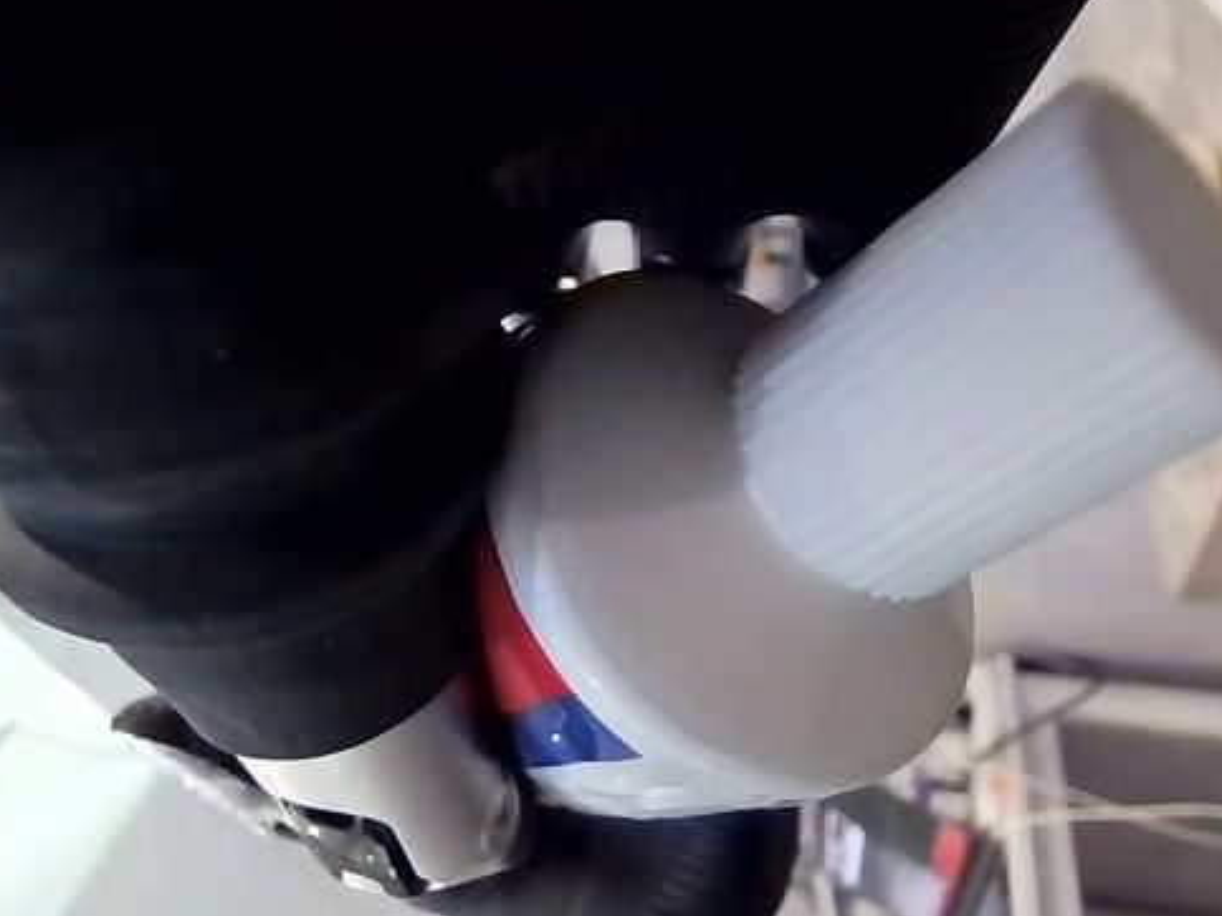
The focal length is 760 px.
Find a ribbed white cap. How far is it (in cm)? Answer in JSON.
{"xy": [1058, 327], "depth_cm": 7.4}
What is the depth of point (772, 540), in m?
0.10
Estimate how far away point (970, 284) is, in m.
0.08
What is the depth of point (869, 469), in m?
0.09
